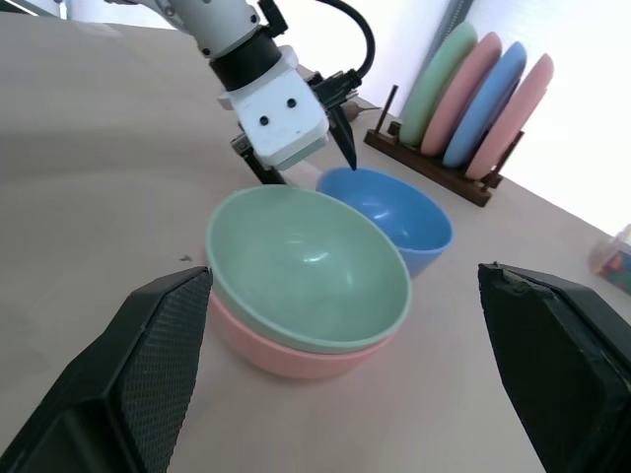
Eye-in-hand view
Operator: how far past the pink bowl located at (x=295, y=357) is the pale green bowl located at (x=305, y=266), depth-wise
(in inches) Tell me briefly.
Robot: Approximately 3.9 inches.
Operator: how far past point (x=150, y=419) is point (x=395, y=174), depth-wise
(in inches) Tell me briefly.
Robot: Approximately 20.1 inches.
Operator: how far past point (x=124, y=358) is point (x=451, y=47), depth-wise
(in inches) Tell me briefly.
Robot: Approximately 17.7 inches.
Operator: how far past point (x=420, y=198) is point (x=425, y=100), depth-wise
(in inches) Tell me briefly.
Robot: Approximately 4.8 inches.
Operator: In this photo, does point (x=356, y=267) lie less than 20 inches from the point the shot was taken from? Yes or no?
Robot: Yes
